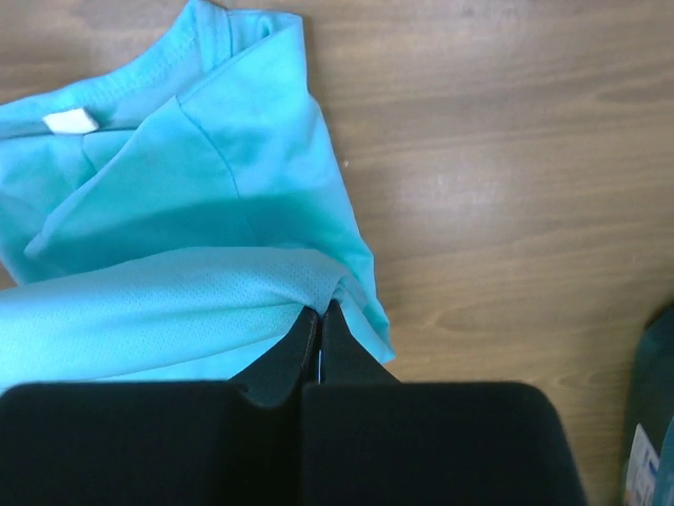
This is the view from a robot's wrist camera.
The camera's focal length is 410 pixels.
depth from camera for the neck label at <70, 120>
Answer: Around 22.1 centimetres
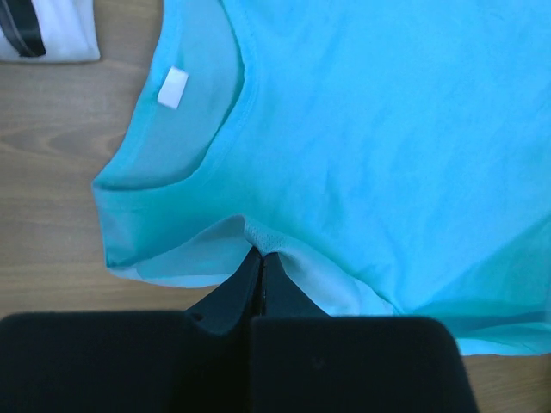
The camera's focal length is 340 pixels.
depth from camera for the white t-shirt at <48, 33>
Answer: Around 18.4 centimetres
